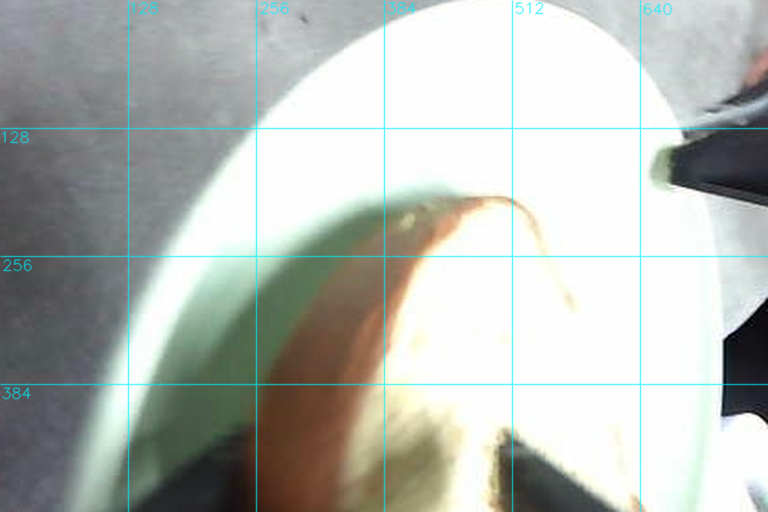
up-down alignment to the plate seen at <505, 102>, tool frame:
up by 5 cm
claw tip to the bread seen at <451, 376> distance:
2 cm
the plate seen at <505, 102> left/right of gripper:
right
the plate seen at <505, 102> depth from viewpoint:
17 cm
